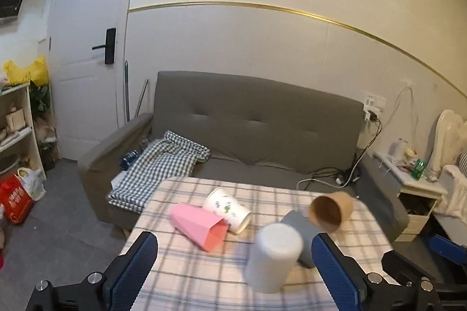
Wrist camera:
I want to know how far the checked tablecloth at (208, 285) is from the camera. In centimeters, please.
Around 30.0 cm.

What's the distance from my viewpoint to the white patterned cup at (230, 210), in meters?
Around 0.388 m.

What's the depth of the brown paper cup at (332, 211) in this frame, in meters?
Around 0.484 m.

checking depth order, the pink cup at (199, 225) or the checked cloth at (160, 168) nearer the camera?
The pink cup.

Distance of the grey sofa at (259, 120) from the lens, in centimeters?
Around 103.9 cm.

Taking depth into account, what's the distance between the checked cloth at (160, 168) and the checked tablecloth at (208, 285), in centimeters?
Around 67.0 cm.

